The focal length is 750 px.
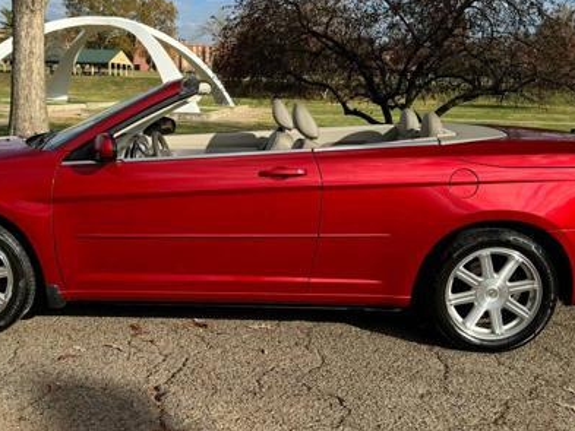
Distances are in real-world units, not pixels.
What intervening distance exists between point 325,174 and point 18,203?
1.64 meters

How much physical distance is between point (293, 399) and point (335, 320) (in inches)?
46.1

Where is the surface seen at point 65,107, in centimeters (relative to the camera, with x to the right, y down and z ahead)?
(-880, -429, 2908)

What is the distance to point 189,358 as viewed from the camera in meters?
3.86

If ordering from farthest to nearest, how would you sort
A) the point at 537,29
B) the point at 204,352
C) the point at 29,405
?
the point at 537,29, the point at 204,352, the point at 29,405

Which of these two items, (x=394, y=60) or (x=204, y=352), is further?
(x=394, y=60)

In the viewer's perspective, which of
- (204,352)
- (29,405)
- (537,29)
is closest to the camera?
(29,405)

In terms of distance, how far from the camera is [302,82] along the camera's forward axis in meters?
11.4

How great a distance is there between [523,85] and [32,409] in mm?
9272

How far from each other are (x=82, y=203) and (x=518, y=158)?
2336 millimetres

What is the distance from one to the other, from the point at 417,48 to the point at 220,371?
323 inches

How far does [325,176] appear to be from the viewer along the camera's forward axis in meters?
3.96

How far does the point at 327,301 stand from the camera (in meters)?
4.10

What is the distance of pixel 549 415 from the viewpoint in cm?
340

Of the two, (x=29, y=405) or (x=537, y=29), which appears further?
(x=537, y=29)

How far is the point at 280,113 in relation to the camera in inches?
179

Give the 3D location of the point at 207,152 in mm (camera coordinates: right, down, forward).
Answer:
(-471, -368, 4347)

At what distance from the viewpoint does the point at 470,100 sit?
1128 centimetres

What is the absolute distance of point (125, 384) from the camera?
353 centimetres

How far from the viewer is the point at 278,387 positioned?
140 inches

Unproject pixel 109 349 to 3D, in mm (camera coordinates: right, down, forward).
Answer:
(-945, 712, 3925)

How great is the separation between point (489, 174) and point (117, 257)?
79.8 inches
